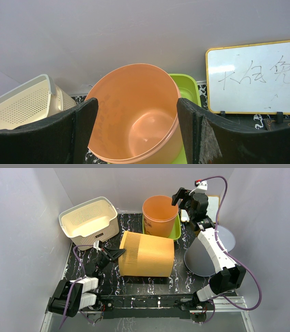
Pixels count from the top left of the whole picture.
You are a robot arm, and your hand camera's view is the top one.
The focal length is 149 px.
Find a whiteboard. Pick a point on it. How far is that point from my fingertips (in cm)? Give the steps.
Where the fingertips would meet: at (136, 100), depth ≈ 14.9 cm
Whiteboard: at (250, 75), depth ≈ 44.7 cm
Forward = object depth - fingertip depth = 44.7 - 14.9 = 29.8 cm
Right of the fingertips ≈ 32.8 cm
Down from the fingertips ≈ -4.2 cm
Total distance = √(forward² + right² + down²) = √(29.8² + 32.8² + (-4.2)²) = 44.5 cm
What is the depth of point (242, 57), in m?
0.454
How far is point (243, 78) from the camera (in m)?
0.453
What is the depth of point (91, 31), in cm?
47.7
